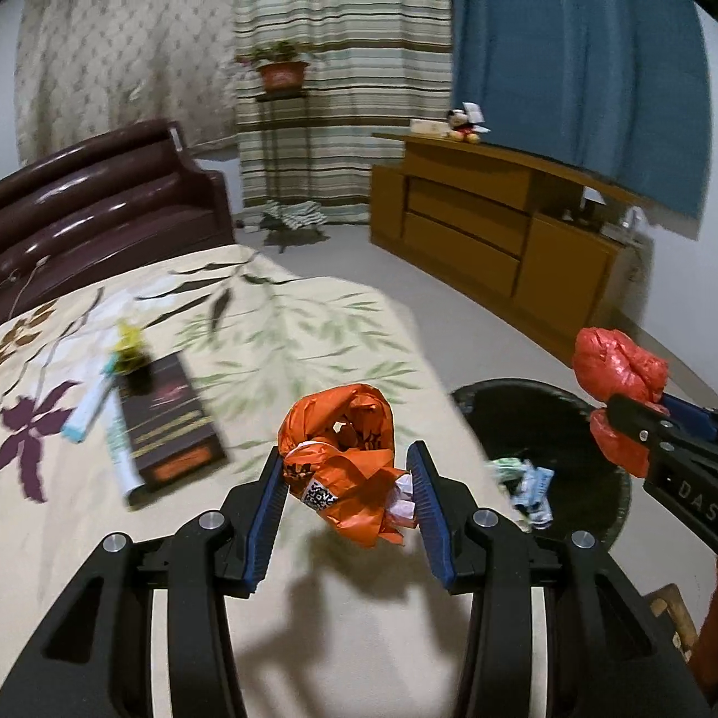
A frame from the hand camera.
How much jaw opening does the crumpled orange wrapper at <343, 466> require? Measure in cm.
3.5 cm.
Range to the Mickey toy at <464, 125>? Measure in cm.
117.3 cm.
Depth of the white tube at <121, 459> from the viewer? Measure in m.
0.161 m.
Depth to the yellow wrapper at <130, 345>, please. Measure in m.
0.185 m.
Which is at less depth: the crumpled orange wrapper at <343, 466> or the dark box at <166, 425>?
The crumpled orange wrapper.
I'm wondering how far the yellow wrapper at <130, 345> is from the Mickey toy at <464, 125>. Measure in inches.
63.9 in.
